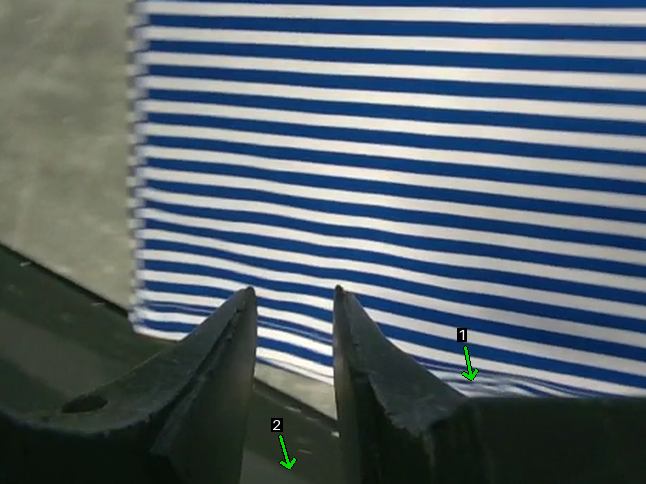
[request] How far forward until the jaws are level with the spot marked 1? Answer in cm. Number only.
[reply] 2.0
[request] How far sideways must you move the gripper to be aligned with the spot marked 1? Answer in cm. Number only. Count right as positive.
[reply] +7.0
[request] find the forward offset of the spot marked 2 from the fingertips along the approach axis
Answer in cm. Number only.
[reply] 0.5
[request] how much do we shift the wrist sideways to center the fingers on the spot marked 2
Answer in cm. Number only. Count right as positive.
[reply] -0.6
